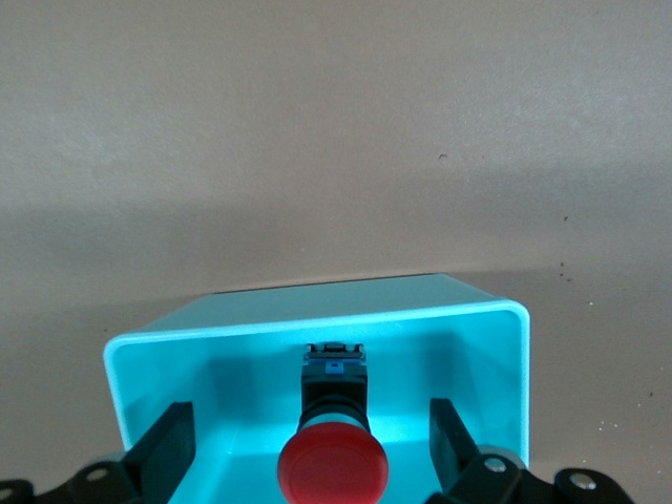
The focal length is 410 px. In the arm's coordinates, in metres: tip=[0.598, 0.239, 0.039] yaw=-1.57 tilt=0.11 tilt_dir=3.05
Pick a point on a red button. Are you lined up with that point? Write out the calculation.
Red button: at (332, 462)
Spot straight below the gripper: (313, 410)
Gap right in the picture ≈ 0.008 m
Gap up in the picture ≈ 0.001 m
Picture right, in the arm's axes = (cos(yaw), sin(yaw)) = (cos(-1.57), sin(-1.57)) = (0.001, -1.000)
Picture up, in the arm's axes = (-sin(yaw), cos(yaw)) = (1.000, 0.001)
Move = gap right * picture right + gap up * picture up = 0.008 * (0.001, -1.000) + 0.001 * (1.000, 0.001) = (0.001, -0.008) m
Target = tip + move = (0.598, 0.239) + (0.001, -0.008) = (0.599, 0.231) m
Length of the move = sqrt(0.001^2 + (-0.008)^2) = 0.008 m
Lined up (within 0.02 m)? 0.008 < 0.02, so yes
